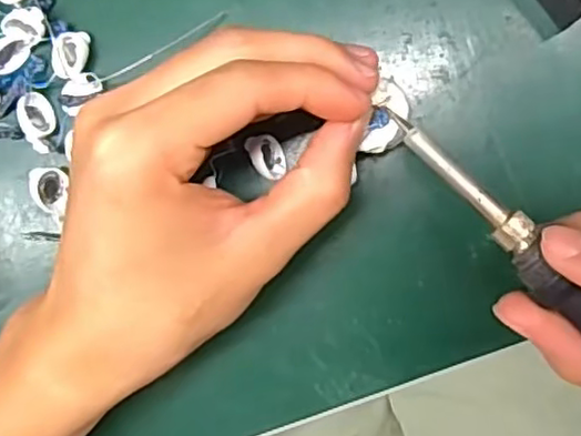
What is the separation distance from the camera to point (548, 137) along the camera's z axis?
0.905 ft

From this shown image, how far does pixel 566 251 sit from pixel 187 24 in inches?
6.44

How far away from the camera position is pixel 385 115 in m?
0.252

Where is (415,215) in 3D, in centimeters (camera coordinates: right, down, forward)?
(4.8, -0.2, 28.3)

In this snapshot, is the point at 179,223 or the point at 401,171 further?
the point at 401,171

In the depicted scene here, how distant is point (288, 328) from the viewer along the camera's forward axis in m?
0.288

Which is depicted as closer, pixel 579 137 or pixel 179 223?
pixel 179 223

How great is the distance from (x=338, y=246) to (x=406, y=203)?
31mm

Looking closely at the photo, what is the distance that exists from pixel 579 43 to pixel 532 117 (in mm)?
33

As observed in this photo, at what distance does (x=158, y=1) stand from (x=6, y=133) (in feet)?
0.269

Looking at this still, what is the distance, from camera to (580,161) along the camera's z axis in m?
0.275

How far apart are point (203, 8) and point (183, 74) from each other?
7.6cm

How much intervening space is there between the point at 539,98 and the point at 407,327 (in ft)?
0.331

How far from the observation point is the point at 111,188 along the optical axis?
0.674 ft

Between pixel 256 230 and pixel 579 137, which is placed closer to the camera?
pixel 256 230

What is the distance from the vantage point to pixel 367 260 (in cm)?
28.6

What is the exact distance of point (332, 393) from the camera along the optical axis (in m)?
0.288

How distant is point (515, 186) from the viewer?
278 mm

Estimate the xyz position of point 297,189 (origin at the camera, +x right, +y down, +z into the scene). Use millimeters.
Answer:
(2, -10, 233)

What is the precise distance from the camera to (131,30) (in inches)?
11.36

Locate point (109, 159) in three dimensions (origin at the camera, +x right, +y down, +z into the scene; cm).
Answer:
(-5.1, -1.7, 20.2)
